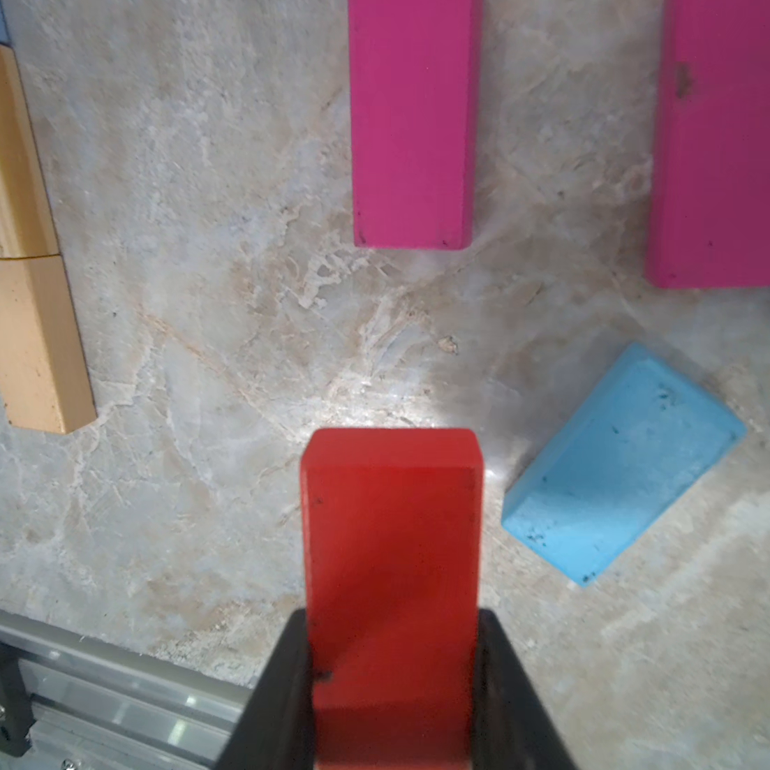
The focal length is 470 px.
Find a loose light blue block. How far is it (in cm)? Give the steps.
Position in the image: (622, 463)
Endpoints: (545, 560), (692, 383)
Apparent span = √((692 − 545)² + (560 − 383)²) = 230 px
True span ≈ 5.8 cm
Depth = focal length × true span ÷ apparent span = 470 × 5.8 ÷ 230 = 11.9 cm
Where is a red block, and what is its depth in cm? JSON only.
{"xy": [391, 530], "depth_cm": 7.5}
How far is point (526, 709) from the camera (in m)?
0.065
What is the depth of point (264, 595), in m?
0.186
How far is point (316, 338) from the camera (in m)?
0.148
